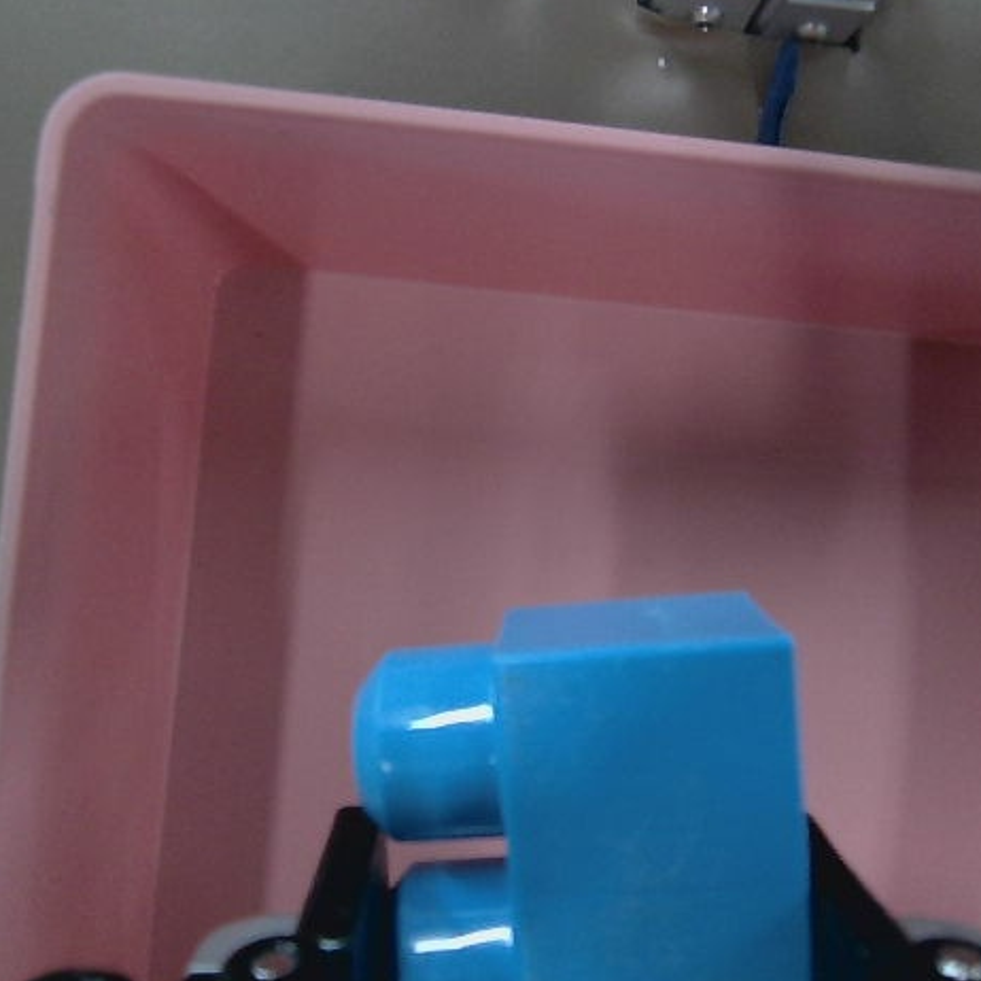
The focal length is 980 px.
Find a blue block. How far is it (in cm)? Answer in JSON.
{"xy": [618, 735], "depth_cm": 11.9}
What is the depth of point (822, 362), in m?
0.30
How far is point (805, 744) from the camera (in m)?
0.29
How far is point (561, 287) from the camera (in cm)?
28.3
